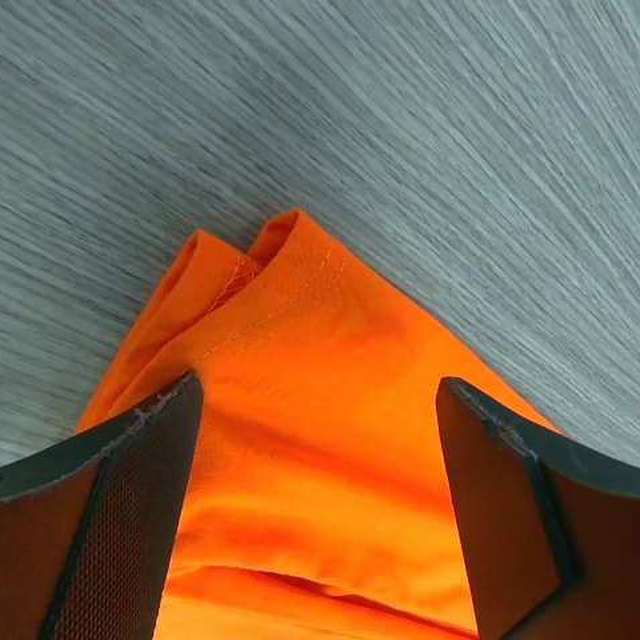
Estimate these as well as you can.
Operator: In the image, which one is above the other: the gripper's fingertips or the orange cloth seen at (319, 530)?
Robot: the gripper's fingertips
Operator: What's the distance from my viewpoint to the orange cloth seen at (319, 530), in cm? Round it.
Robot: 19 centimetres
